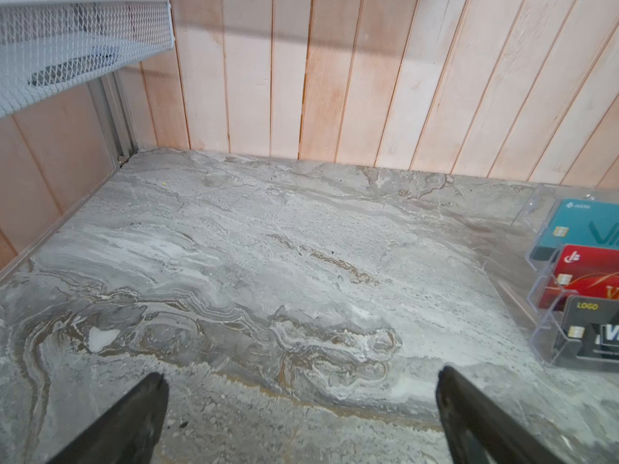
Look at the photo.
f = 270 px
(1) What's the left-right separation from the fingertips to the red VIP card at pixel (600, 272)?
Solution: 0.239 m right
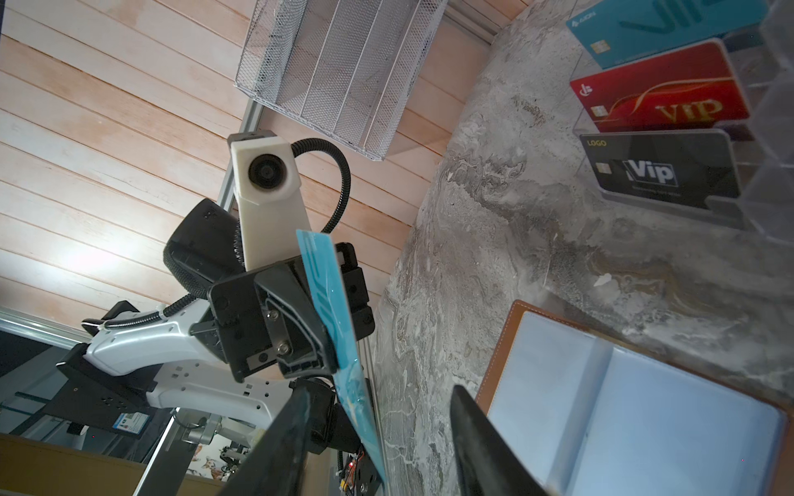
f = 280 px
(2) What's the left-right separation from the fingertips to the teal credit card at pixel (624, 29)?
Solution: 0.145 m right
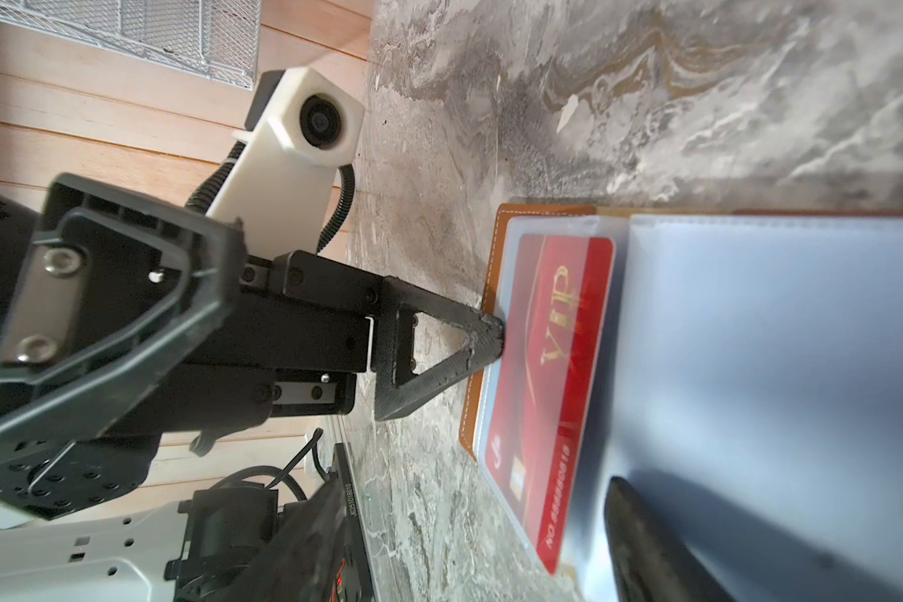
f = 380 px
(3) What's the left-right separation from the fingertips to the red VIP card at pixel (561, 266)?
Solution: 0.028 m right
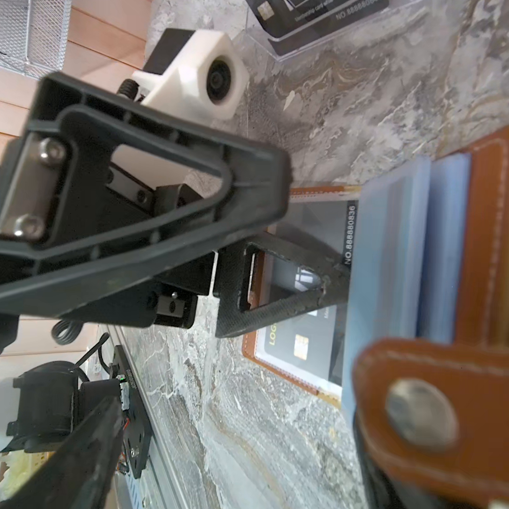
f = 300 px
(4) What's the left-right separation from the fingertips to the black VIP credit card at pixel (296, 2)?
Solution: 0.038 m right
